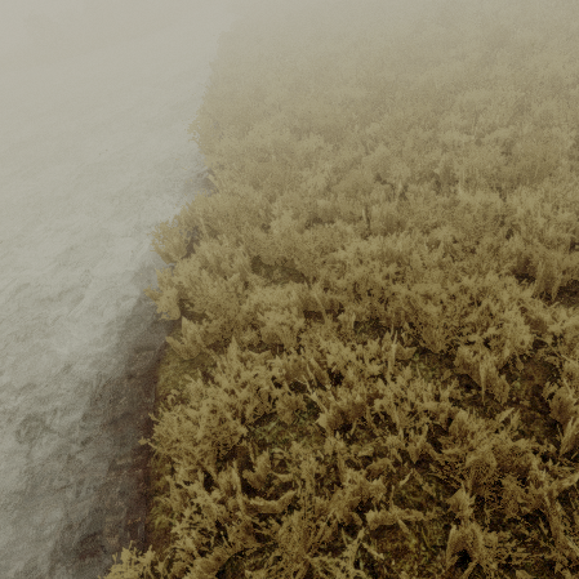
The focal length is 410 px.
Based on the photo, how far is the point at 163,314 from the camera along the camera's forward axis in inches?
184

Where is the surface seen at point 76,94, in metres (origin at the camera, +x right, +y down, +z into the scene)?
(-9.25, -8.44, 18.49)

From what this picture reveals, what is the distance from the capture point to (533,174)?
508cm

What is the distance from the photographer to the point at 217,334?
4.13 metres

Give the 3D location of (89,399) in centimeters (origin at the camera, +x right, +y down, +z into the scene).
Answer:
(-204, 113, 423)

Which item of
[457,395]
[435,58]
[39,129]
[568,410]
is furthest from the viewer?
[39,129]

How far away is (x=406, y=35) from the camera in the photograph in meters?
12.0

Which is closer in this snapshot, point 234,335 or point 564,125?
point 234,335

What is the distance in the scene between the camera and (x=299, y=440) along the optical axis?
330 cm

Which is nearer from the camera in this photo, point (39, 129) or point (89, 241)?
point (89, 241)

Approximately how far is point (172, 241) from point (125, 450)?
297cm

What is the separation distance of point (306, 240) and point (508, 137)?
368 cm

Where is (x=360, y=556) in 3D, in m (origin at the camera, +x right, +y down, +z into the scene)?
(0.46, 1.71, 2.57)

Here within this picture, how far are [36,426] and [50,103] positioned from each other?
59.8ft

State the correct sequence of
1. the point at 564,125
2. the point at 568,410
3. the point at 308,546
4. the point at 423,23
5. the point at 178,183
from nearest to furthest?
1. the point at 308,546
2. the point at 568,410
3. the point at 564,125
4. the point at 178,183
5. the point at 423,23

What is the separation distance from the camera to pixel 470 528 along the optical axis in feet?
7.60

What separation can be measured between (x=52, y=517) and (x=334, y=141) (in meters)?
6.75

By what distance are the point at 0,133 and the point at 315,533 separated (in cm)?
1806

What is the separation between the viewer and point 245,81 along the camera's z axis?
40.6ft

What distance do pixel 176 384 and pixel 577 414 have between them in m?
3.33

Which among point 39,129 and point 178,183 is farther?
point 39,129

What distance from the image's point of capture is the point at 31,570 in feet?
9.90

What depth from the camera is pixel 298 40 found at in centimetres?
1619
